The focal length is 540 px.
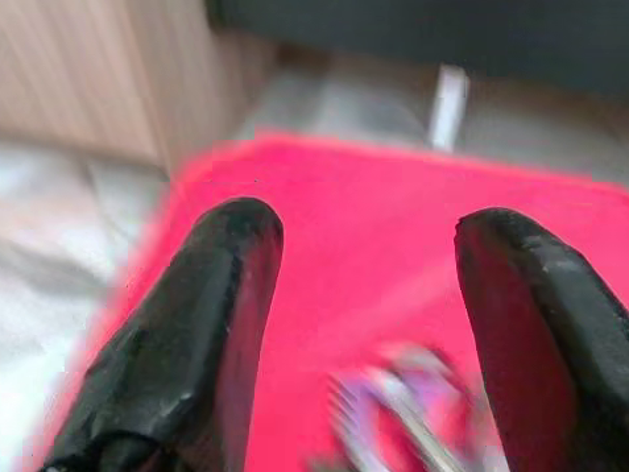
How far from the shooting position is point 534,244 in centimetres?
7.5

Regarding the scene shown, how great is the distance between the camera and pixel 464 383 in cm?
19.3

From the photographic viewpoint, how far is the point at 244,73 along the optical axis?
3.098 feet

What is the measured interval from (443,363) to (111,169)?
83.2cm

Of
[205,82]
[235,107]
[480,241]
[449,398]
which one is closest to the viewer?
[480,241]

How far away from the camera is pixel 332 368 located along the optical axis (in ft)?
0.676

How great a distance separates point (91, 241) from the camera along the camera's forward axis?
82.0 centimetres

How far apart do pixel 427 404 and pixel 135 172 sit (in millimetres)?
819

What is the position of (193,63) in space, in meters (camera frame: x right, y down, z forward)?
(-0.177, -0.250, 0.781)

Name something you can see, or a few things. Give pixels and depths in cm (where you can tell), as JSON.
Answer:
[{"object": "keys", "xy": [412, 450], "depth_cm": 17.6}, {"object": "red stool", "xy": [365, 212]}]

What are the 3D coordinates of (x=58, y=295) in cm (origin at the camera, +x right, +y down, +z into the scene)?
(-35.9, 8.4, 76.1)

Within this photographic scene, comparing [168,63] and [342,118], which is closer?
[168,63]

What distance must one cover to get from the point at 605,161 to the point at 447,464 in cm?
91.4

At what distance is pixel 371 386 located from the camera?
0.191 m

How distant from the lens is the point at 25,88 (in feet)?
2.547

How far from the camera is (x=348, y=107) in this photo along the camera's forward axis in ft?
3.377

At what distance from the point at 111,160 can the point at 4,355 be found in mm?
362

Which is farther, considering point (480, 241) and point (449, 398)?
point (449, 398)
